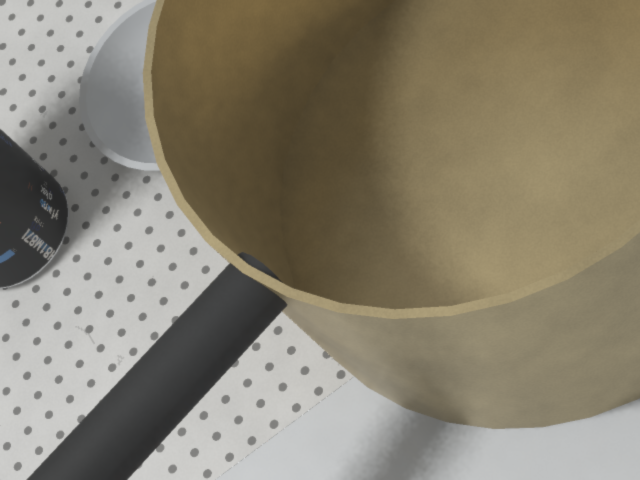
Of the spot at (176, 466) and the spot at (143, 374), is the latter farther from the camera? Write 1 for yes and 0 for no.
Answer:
0
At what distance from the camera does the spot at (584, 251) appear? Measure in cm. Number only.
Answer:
62.9
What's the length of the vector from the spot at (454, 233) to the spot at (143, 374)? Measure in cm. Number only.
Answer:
16.1
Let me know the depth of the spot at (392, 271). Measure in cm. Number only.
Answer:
65.1
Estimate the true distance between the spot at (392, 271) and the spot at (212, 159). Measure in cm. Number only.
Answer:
8.1
